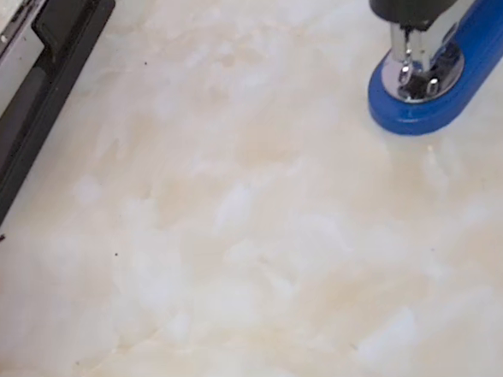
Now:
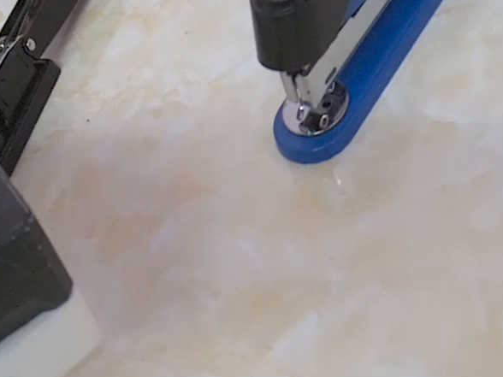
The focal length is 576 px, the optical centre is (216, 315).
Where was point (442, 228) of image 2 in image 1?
out of view
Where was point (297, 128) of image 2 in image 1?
[397, 92]
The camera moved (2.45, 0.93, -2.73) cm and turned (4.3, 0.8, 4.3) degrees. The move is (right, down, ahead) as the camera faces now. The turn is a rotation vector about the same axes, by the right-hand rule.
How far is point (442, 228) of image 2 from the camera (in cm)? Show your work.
Match in image 1: out of view, so can't triangulate
Estimated depth ≈ 21.2 cm
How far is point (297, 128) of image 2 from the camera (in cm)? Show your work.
Match in image 1: (397, 92)
Lens distortion: small, but non-square pixels can throw off triangulation
Estimated depth ≈ 24.6 cm
